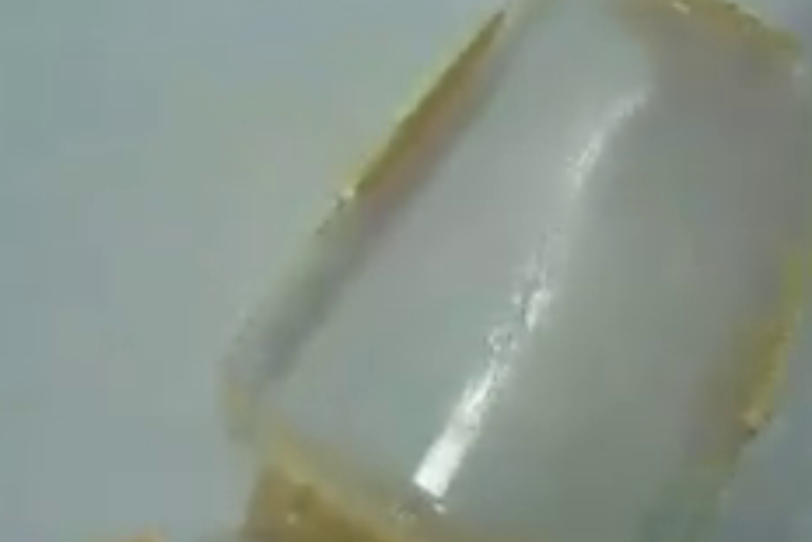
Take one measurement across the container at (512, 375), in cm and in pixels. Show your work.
Real span ~ 11.9 cm
Edge pixels: (417, 104), (784, 366)
Span in the image = sqrt((784 - 417)**2 + (366 - 104)**2) = 451 px
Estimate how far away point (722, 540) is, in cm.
15.3
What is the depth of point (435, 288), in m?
0.177
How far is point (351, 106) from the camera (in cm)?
20.2
